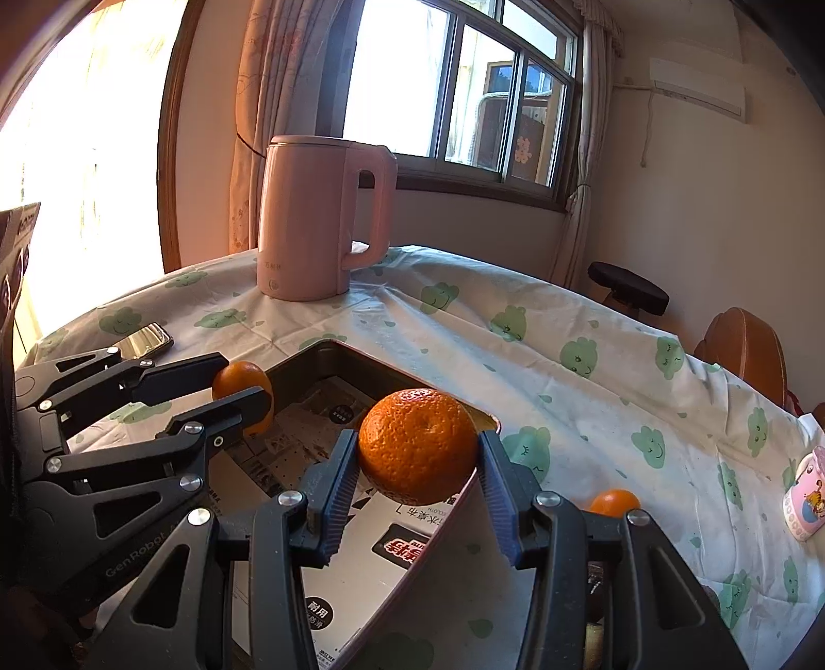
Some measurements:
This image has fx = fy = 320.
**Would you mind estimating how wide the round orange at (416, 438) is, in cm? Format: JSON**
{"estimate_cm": 4.2}

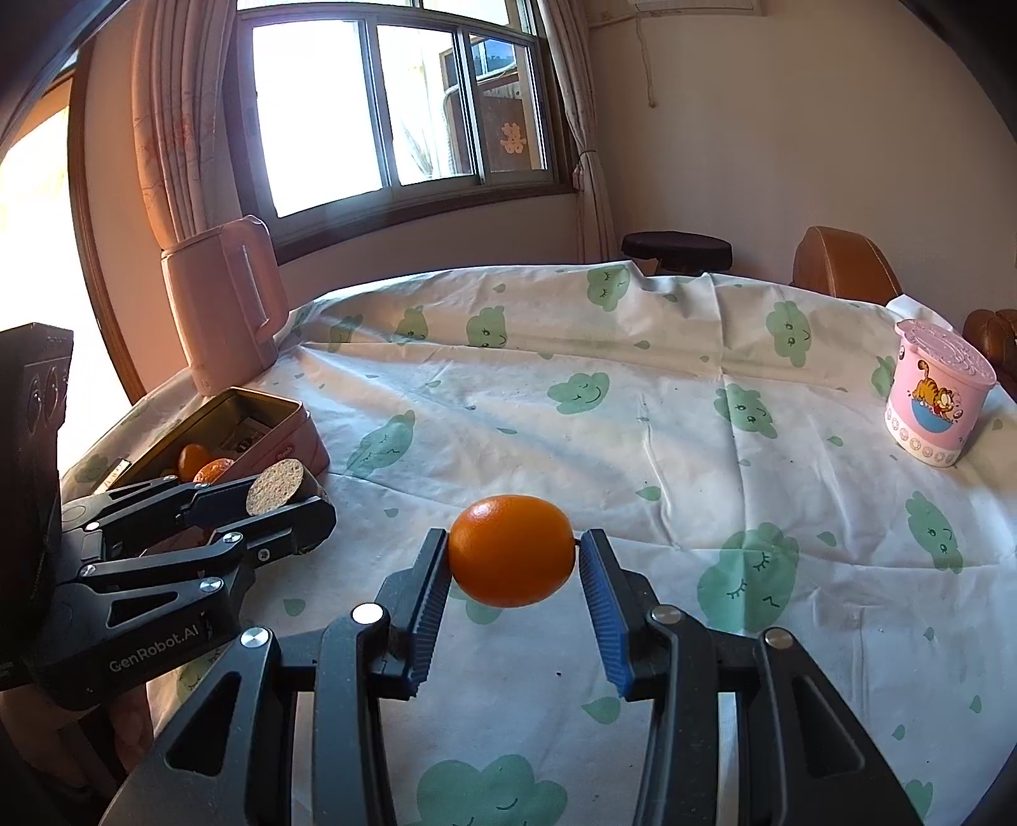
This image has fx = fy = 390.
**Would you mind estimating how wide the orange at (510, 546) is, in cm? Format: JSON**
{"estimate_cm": 3.7}

